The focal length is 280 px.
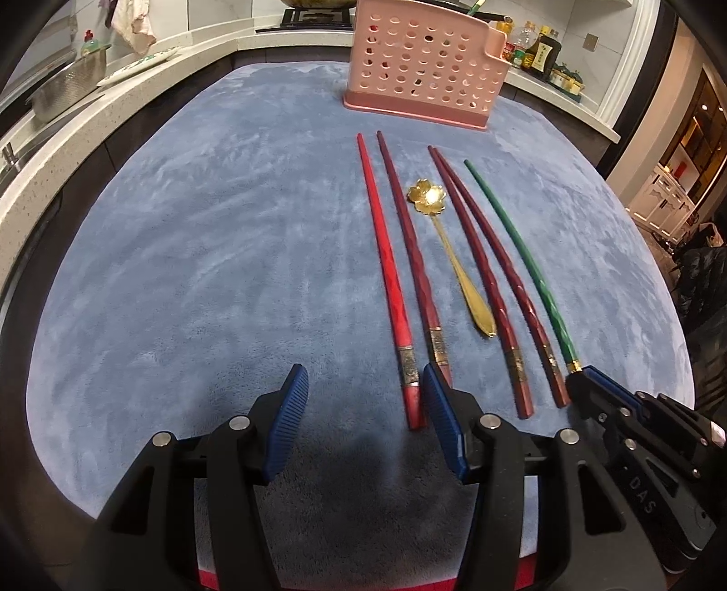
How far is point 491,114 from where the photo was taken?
0.344 metres

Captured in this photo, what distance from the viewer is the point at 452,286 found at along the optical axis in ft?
0.517

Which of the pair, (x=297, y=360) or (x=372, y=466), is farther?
(x=297, y=360)

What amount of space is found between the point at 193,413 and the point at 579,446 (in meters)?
0.152

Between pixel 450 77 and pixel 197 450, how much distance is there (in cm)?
36.6

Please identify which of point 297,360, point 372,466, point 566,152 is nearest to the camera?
point 372,466

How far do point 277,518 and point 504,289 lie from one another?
0.177 m

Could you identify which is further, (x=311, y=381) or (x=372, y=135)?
(x=372, y=135)

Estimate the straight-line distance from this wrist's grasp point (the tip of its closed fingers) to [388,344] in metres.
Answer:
0.017

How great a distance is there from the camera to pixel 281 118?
0.796ft

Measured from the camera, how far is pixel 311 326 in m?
0.135

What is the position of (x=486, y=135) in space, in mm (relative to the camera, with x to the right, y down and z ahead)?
(155, -202, 287)

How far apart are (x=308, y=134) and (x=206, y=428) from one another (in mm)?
246

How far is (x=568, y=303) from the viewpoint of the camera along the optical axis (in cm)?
16.5

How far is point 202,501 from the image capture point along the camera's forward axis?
0.084 metres

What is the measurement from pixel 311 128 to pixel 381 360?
0.226 meters

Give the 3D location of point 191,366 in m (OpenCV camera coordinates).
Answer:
(-0.084, 0.035, 0.115)

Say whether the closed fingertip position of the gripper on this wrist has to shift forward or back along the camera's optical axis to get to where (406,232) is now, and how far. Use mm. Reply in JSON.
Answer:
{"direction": "forward", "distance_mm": 41}

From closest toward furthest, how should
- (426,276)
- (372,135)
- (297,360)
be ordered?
(297,360)
(426,276)
(372,135)

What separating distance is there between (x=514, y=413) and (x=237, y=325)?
14.9cm

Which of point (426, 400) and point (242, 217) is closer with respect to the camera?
point (426, 400)

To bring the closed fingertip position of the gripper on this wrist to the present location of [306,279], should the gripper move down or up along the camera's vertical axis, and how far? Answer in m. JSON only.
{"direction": "up", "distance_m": 0.043}

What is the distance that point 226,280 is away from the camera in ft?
0.462

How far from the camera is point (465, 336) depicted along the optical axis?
142 mm

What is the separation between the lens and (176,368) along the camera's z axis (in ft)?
0.370

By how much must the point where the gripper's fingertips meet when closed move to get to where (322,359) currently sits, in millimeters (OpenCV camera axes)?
(-19, -5, -4)

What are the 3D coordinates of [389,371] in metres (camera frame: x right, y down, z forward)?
(0.012, 0.036, 0.128)
